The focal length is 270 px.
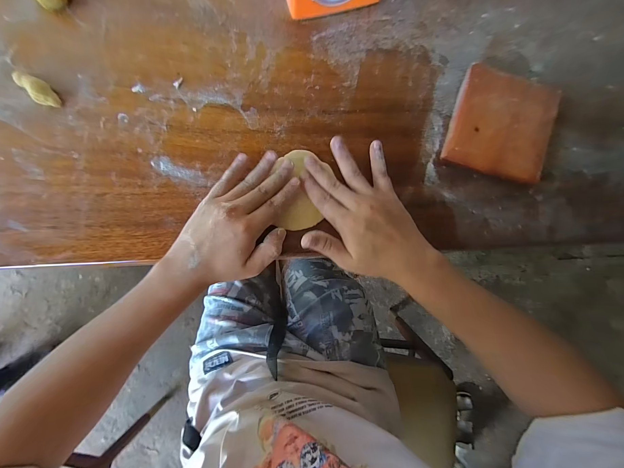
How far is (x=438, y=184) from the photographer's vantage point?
34.1 centimetres

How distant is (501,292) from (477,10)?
41.47 inches

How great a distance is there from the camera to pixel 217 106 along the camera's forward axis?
347mm

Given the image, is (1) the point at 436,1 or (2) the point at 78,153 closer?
(2) the point at 78,153

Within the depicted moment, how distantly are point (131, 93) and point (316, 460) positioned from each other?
478 millimetres

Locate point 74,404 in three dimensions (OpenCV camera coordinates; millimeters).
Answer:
(-219, 158, 246)

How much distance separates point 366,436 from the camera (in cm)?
30.4

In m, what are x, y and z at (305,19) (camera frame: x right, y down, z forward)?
(-0.009, -0.289, 0.359)

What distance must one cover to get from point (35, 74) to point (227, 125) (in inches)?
10.01

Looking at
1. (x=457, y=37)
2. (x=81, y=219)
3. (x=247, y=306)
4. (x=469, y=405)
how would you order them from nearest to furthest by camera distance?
(x=81, y=219)
(x=457, y=37)
(x=247, y=306)
(x=469, y=405)

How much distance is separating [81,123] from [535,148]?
1.864 ft

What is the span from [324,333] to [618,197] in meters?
0.446

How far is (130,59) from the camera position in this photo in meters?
0.352

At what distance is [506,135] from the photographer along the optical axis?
1.068 ft

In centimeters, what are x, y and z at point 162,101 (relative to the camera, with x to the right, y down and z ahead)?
(-19.3, -17.2, 34.6)

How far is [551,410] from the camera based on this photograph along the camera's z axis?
252 millimetres

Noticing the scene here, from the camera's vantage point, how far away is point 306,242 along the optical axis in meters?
0.280

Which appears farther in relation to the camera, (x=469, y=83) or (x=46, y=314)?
(x=46, y=314)

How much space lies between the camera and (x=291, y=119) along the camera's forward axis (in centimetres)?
34.7

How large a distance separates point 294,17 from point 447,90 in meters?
0.227

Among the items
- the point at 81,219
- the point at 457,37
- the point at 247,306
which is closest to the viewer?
the point at 81,219

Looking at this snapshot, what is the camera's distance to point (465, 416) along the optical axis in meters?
1.012
